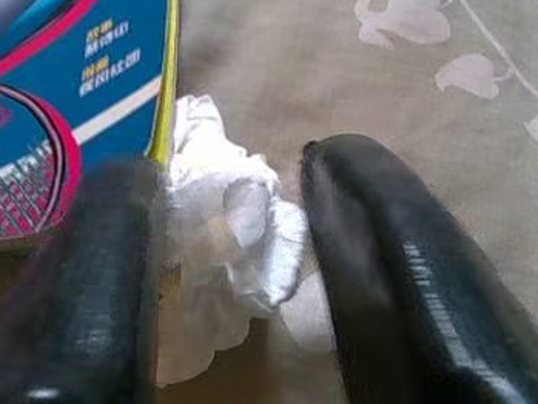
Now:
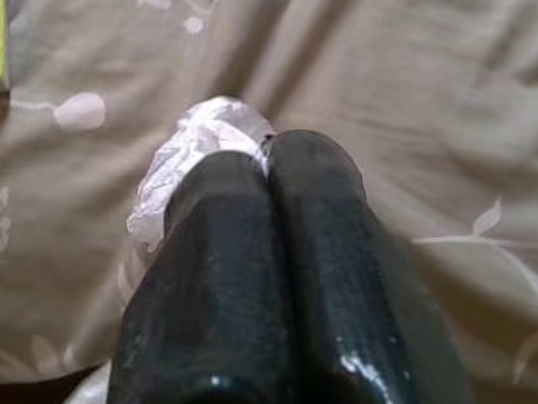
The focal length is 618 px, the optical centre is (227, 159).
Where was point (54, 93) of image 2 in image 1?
hidden
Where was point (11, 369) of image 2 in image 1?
out of view
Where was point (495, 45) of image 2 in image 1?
out of view
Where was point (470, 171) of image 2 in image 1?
out of view
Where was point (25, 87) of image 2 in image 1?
hidden
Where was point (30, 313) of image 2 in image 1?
out of view
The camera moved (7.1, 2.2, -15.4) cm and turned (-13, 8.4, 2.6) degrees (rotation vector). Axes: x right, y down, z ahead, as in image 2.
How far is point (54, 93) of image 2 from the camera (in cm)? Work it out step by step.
Same point in image 1: hidden, so can't triangulate
Depth by eye ≈ 29.0 cm
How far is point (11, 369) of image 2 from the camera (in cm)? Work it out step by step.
Same point in image 1: out of view, so can't triangulate
Depth by eye ≈ 30.9 cm
